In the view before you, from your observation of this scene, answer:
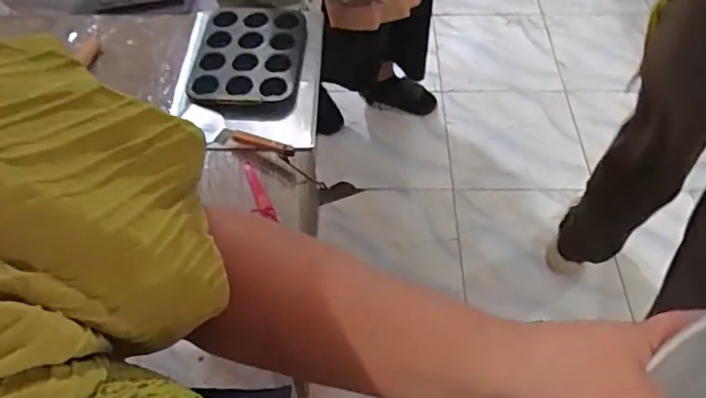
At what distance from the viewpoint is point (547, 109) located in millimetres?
1804

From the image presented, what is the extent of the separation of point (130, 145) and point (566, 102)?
5.668 ft

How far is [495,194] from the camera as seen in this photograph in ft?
5.251

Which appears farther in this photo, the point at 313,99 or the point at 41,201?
the point at 313,99

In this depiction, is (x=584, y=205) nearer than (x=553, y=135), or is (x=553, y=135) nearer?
(x=584, y=205)

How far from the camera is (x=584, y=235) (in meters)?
1.282

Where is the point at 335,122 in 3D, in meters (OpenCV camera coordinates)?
(-0.055, -0.233, 1.749)

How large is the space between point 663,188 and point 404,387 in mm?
916

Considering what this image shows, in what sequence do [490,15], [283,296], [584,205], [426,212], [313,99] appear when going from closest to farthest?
[283,296], [313,99], [584,205], [426,212], [490,15]

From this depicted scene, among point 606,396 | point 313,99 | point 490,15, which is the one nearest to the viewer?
point 606,396

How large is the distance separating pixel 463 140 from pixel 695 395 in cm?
145.6

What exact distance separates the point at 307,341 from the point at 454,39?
1.857m

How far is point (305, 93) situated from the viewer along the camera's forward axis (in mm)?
987

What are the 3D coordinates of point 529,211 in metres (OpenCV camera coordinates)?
(0.472, 0.032, 1.546)

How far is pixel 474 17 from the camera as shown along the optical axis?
213.1cm

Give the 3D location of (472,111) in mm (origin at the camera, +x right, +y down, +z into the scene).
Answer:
(375, -274, 1793)

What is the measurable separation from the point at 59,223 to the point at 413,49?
4.951 ft

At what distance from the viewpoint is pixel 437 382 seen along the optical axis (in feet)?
1.050

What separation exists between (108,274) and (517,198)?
4.782ft

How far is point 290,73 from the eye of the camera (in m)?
1.001

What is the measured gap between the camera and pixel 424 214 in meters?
1.561

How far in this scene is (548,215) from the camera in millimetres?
1531

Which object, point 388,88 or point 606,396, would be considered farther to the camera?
point 388,88
